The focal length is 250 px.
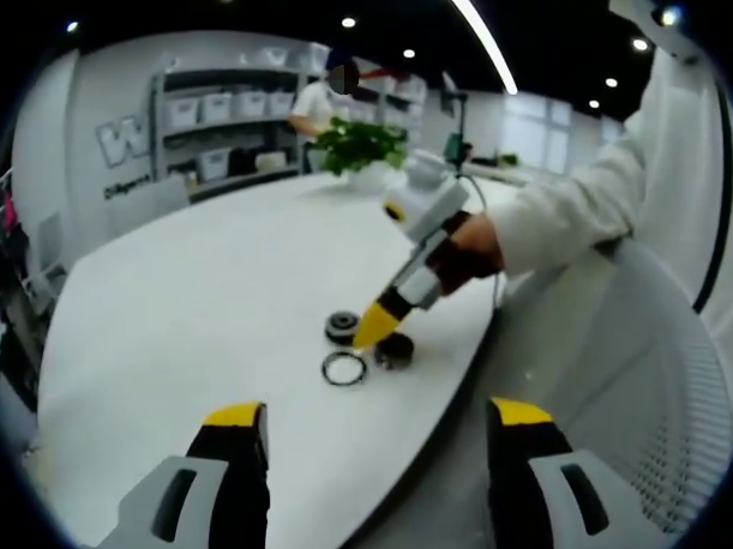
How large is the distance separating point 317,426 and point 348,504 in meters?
0.076

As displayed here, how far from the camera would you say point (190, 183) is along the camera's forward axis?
167.3 centimetres

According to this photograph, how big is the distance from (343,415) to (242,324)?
0.181 m

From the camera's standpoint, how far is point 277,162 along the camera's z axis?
2.371 metres

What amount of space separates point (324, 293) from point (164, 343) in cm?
24.5

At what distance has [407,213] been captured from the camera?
0.232 m

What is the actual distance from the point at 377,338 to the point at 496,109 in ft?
17.861

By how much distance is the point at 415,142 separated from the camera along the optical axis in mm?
3994

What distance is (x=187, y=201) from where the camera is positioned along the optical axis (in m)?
1.003

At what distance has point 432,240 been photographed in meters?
0.221

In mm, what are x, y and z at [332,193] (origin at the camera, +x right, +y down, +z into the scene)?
(-129, -312, 941)

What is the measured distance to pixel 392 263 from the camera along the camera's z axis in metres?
0.450

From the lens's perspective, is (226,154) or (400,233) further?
(226,154)

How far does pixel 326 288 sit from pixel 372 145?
0.653 metres

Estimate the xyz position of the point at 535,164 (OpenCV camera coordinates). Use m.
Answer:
(3.133, -2.097, 3.675)

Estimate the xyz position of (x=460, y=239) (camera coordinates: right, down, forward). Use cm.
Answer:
(8.6, -3.3, 22.2)

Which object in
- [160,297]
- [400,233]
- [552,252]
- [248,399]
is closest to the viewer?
[248,399]

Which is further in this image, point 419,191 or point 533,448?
point 419,191

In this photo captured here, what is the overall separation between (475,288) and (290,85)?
9.920 ft

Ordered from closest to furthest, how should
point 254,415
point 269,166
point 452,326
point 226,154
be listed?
1. point 254,415
2. point 452,326
3. point 226,154
4. point 269,166

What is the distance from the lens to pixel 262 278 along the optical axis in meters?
0.396

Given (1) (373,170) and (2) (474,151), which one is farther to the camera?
(2) (474,151)

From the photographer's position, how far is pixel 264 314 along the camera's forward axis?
1.038ft
